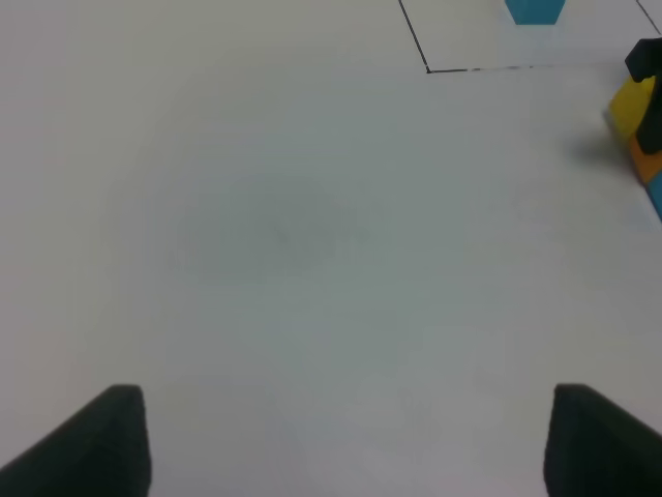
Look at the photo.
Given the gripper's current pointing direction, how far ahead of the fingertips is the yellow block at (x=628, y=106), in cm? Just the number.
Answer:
37.9
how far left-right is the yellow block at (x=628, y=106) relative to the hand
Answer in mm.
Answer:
right: 219
